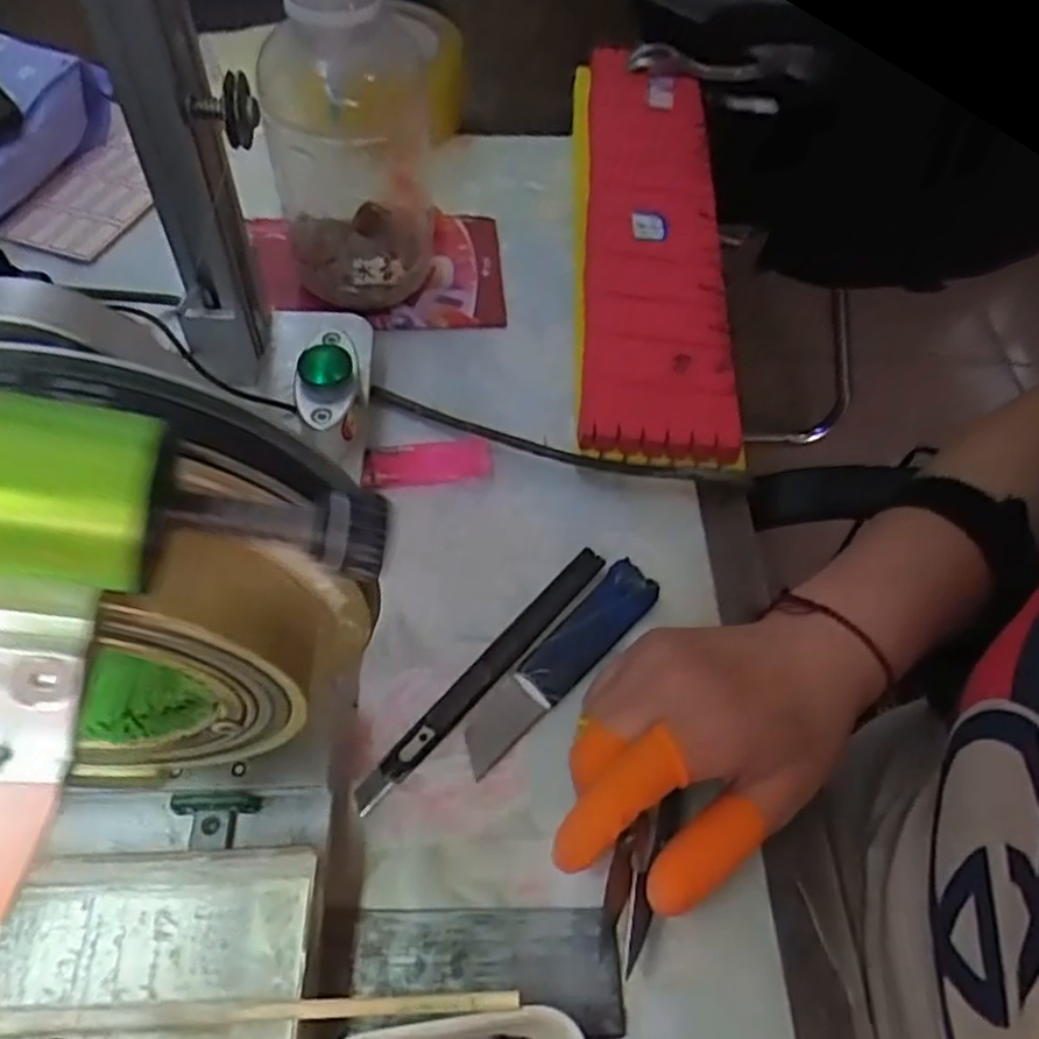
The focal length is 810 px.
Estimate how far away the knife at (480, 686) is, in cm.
32.4
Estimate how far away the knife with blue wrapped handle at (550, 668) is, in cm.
32.7
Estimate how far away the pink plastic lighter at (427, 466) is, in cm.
37.9
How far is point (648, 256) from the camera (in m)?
0.44
